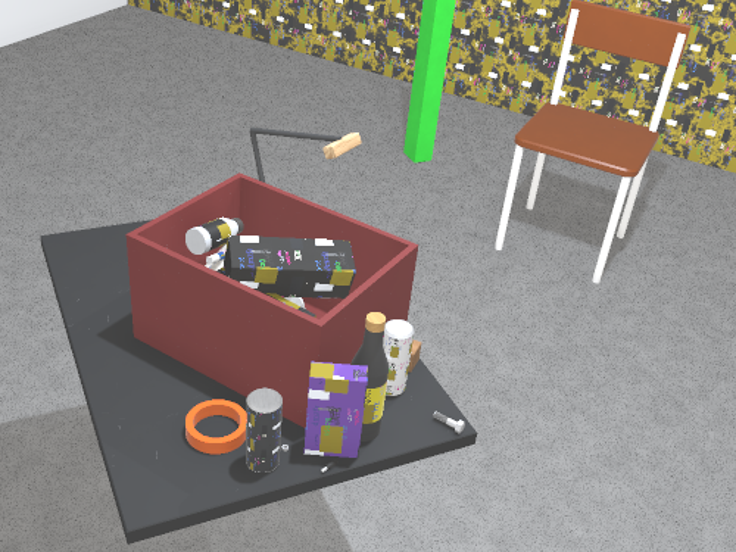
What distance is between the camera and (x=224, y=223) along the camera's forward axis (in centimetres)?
156.1

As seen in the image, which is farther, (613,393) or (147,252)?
(613,393)

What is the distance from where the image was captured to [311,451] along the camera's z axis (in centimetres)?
135.8

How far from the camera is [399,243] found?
4.941ft

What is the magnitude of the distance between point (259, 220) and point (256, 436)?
527mm

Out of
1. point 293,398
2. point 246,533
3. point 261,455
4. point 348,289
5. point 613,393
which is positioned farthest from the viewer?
point 613,393

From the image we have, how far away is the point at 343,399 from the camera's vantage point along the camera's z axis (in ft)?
4.250

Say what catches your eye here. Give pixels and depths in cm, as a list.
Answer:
- can (264,430): 126.6 cm
- box (292,265): 143.8 cm
- bottle (376,374): 132.1 cm

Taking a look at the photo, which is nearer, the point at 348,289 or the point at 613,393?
the point at 348,289

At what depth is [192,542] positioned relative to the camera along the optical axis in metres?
2.017

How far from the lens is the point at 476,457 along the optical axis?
2337 millimetres

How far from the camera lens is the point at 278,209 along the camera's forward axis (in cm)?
162.8

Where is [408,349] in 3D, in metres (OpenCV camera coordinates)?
(0.068, 0.124, 1.443)

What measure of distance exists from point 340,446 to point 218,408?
217 millimetres

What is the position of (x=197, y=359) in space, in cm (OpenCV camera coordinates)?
(-29.6, 14.6, 148.7)

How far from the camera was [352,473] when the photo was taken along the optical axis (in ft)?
4.448

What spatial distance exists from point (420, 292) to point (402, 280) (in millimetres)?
1474

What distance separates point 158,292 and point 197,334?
0.101m
